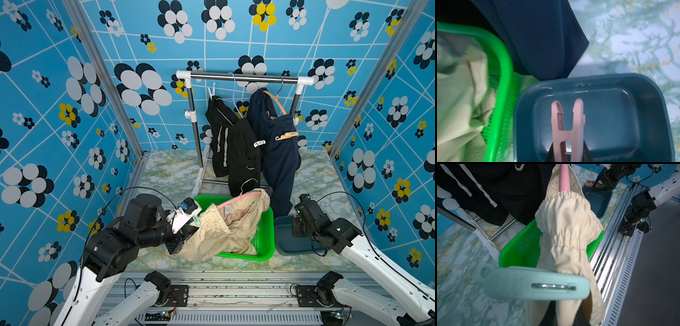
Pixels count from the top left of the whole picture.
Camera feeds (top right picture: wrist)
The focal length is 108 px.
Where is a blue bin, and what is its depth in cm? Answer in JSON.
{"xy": [650, 124], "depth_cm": 20.9}
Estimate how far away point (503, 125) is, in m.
0.142
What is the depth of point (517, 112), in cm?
17.0
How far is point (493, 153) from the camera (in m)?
0.129
